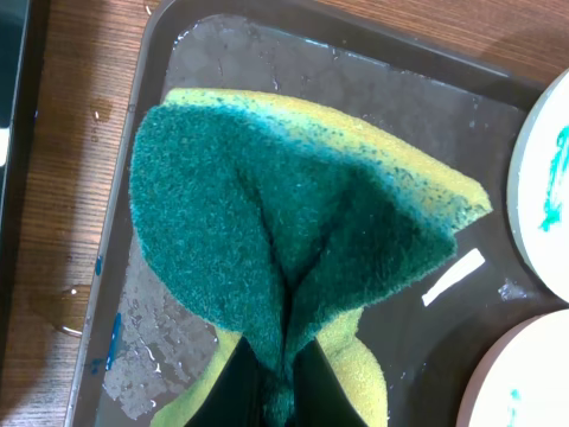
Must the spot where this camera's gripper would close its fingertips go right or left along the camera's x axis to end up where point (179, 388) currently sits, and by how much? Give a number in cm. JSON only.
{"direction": "left", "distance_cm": 5.8}

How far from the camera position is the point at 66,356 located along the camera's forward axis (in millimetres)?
203

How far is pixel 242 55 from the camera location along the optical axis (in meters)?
0.22

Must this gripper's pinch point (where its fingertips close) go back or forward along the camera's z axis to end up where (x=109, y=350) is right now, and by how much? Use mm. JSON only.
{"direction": "forward", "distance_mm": 111}

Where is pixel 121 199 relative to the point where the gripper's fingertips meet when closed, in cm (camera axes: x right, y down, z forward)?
(-8.5, -4.1, 10.8)

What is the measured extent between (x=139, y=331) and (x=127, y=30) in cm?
16.3

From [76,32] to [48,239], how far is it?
0.11 m

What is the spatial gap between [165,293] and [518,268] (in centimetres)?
23.9

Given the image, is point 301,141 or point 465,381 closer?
point 301,141

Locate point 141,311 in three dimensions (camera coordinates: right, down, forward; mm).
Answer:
(-78, 54, 210)

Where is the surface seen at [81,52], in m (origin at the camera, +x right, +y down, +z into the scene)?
(-0.106, -0.084, 0.199)

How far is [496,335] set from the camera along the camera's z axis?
0.884ft

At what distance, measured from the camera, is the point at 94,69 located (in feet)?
0.66

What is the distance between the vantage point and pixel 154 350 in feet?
0.70

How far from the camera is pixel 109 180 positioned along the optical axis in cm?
20.5

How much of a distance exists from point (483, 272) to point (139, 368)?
22.8 centimetres

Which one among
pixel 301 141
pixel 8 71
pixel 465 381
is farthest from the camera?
pixel 465 381

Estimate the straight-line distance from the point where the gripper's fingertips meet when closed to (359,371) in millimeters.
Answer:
25

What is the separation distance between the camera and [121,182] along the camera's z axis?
0.20m

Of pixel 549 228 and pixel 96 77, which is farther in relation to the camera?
pixel 549 228

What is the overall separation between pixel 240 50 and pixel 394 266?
7.28 inches

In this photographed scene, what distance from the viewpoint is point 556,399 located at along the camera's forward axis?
278 millimetres

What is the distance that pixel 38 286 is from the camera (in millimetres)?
198

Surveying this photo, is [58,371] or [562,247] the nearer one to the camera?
[58,371]

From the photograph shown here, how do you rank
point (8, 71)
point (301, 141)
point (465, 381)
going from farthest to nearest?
point (465, 381) > point (8, 71) > point (301, 141)

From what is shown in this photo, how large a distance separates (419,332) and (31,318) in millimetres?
229

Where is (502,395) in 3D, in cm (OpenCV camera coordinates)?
(14.9, 12.4, 26.1)
